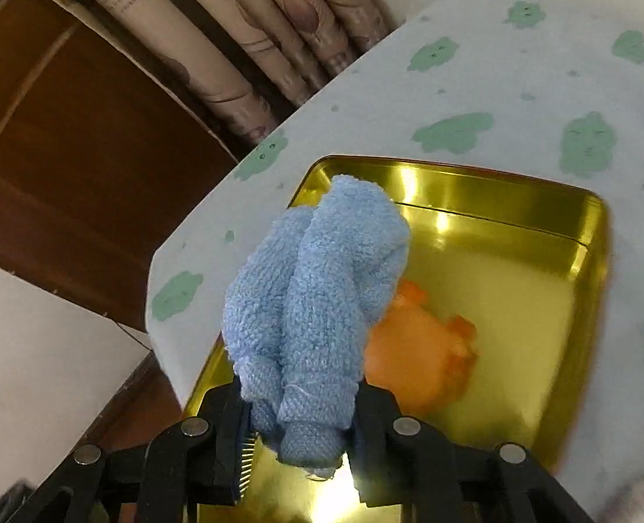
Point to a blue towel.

(319, 308)

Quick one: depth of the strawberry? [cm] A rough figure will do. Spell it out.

Can't see any strawberry

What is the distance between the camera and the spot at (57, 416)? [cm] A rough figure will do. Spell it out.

Ninety-five centimetres

